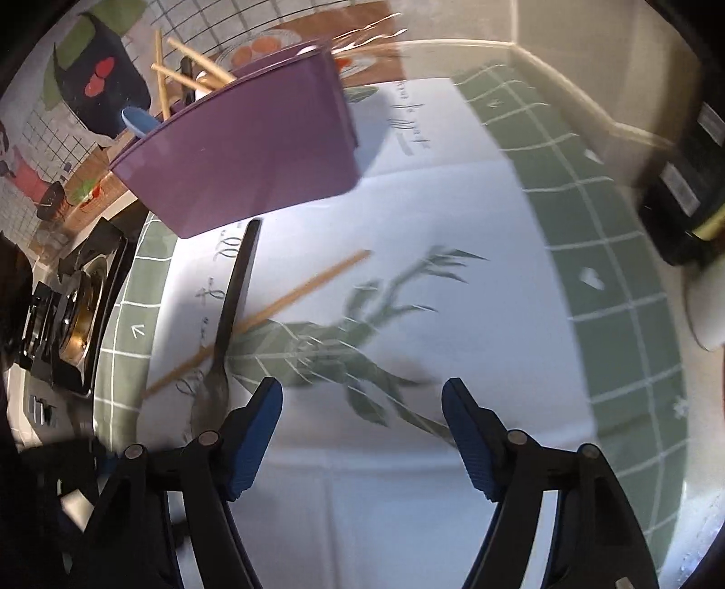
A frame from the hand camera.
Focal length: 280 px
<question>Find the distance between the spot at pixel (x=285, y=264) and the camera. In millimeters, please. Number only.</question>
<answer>178</answer>
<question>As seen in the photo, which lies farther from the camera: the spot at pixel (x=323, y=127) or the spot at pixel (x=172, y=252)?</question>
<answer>spot at pixel (x=172, y=252)</answer>
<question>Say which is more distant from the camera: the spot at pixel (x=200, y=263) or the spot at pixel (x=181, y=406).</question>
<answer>spot at pixel (x=200, y=263)</answer>
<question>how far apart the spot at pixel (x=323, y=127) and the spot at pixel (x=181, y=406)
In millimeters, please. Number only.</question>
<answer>201</answer>
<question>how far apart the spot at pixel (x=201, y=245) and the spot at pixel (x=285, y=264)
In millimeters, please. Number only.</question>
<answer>96</answer>
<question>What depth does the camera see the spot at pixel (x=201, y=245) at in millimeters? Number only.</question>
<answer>209</answer>
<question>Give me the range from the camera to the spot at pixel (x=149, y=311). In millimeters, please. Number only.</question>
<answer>197</answer>
